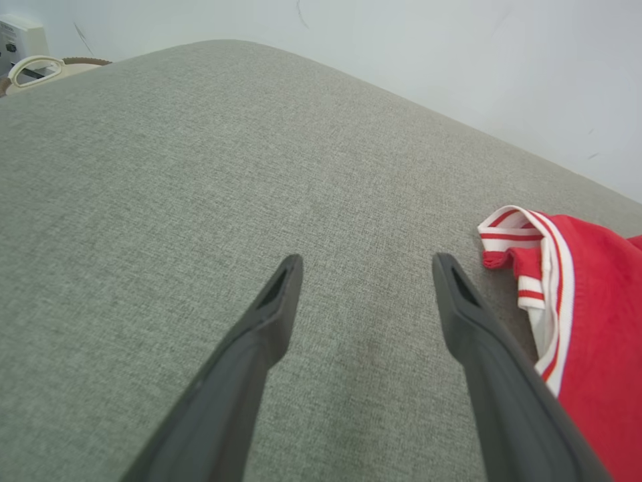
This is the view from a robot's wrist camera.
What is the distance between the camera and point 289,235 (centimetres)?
17.3 cm
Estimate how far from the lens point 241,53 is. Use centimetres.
35.1 cm
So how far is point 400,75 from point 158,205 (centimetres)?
48.8 cm
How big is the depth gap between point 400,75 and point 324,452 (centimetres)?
41.5 cm
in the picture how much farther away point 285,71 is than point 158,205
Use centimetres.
16.4 cm
